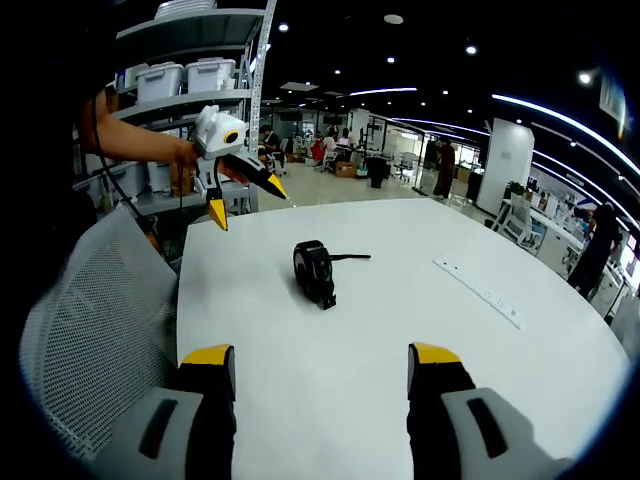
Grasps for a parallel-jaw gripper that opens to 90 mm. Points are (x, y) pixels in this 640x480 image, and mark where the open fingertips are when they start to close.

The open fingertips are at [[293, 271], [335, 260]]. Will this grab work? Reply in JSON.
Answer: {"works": true}

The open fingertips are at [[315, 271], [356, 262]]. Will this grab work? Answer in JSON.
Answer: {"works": false, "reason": "finger_hits_object"}

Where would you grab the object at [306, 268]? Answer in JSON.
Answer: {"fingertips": [[290, 264], [339, 267]]}

